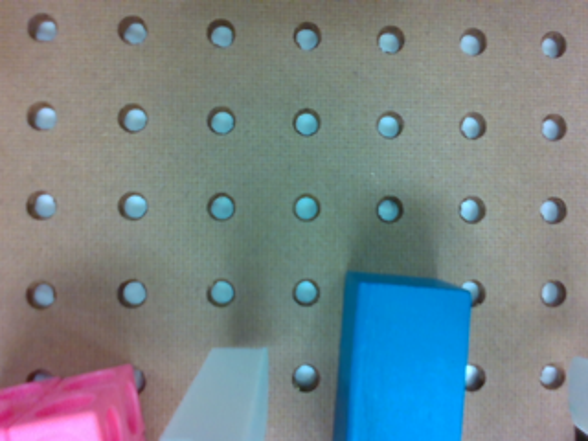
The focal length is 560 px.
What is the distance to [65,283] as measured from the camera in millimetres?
159

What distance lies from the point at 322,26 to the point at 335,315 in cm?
8.4

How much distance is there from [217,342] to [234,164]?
52 millimetres

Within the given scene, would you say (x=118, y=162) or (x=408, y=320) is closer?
(x=408, y=320)

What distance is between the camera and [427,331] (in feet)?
0.45

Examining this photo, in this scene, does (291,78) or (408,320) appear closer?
(408,320)

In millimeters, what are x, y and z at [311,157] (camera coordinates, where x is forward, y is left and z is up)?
(165, -5, 18)

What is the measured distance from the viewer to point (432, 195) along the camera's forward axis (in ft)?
0.55

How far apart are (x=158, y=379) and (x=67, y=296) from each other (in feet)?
0.11

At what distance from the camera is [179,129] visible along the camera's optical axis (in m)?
0.16

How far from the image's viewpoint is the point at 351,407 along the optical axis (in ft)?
0.45

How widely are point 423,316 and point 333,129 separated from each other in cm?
6.1

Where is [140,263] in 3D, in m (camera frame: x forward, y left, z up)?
(0.161, 0.044, -0.013)

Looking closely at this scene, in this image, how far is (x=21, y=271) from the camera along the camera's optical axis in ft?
0.52

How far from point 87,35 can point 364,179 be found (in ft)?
0.29

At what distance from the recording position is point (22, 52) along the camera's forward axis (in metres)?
0.16

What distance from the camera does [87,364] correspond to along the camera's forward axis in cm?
15.9

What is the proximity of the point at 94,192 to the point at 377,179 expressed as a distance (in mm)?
81

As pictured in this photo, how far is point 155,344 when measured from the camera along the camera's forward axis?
16.1 centimetres

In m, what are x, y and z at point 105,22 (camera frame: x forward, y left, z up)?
(0.161, 0.054, 0.055)
